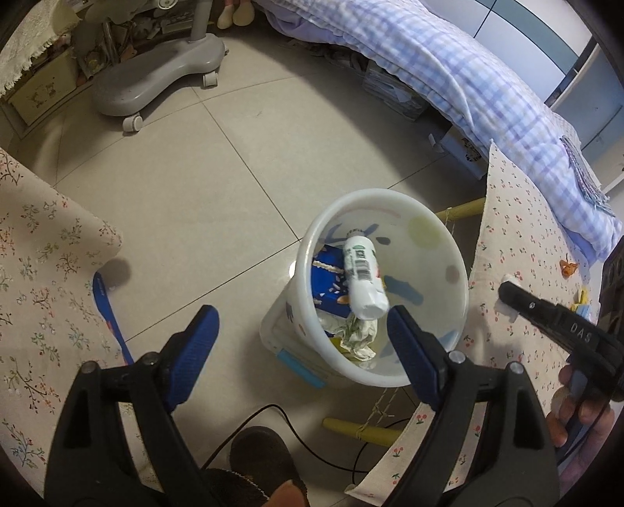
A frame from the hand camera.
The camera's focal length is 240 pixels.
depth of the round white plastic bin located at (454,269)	22.3 cm
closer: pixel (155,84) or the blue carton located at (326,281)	The blue carton located at (326,281)
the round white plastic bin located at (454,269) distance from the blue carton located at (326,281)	14.4 cm
